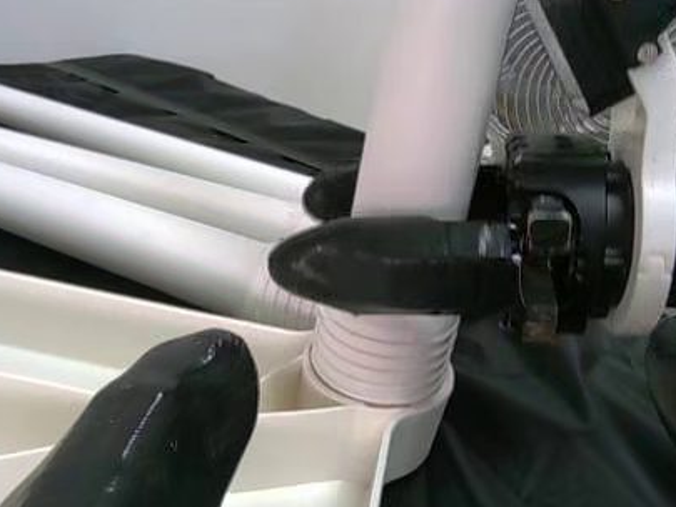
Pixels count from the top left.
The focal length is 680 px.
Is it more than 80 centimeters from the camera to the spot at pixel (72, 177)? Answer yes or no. no
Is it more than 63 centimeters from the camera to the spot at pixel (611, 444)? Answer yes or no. no
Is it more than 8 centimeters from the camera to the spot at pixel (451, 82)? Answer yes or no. yes
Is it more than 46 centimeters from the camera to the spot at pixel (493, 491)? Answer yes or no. no
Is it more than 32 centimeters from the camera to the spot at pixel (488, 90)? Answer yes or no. no
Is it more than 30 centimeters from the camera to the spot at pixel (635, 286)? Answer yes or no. no
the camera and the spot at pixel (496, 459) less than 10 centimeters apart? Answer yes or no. no
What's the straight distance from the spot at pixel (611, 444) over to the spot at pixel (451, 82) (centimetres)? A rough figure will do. around 18 centimeters
